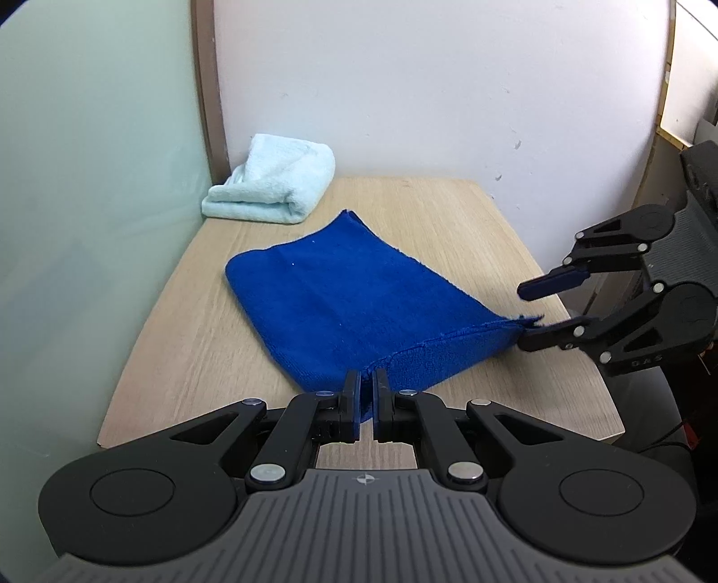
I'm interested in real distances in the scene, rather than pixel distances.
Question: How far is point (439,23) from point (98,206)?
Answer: About 47.8 cm apart.

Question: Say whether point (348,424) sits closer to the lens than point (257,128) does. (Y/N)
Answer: Y.

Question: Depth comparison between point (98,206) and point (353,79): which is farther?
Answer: I think point (353,79).

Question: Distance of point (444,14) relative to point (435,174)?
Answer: Estimated: 26.9 cm.

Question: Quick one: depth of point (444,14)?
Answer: Looks like 34.7 cm.

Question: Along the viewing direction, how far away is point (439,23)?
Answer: 35.7 cm, roughly.

